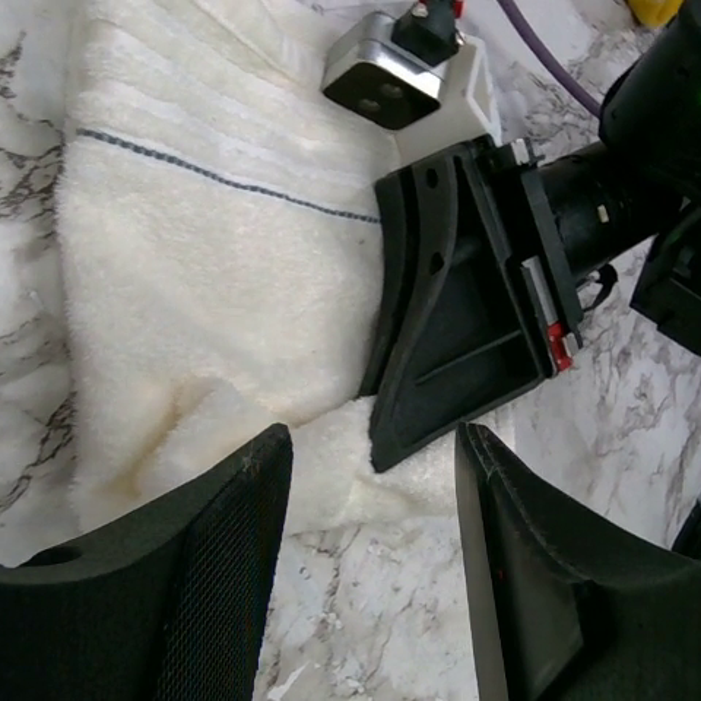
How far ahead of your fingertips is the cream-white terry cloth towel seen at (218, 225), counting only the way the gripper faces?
Approximately 9.8 cm.

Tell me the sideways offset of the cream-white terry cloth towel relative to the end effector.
5.7 cm to the left.

